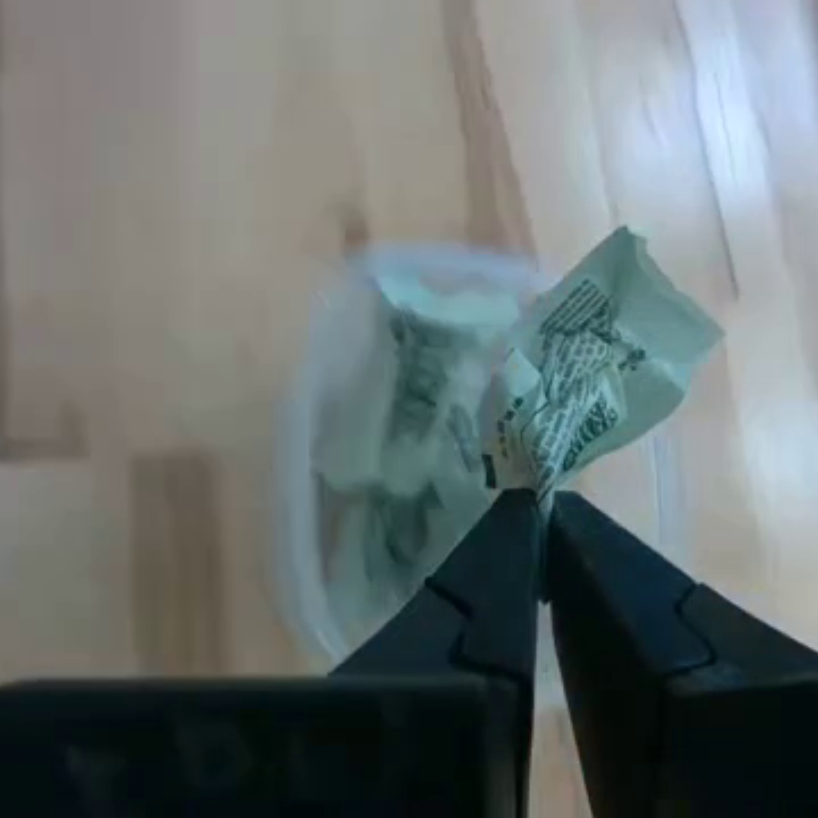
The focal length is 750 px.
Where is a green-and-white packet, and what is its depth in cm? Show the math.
Location: (614, 337)
Edges: (485, 463), (676, 292)
Span in pixels = √((676 - 485)² + (463 - 292)²) = 256 px
Real span ≈ 4.2 cm
Distance from the camera = focal length × real span / span in pixels = 750 × 4.2 / 256 = 12.3 cm
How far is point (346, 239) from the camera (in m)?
0.196
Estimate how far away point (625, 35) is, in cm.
27.2
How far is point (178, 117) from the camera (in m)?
0.180
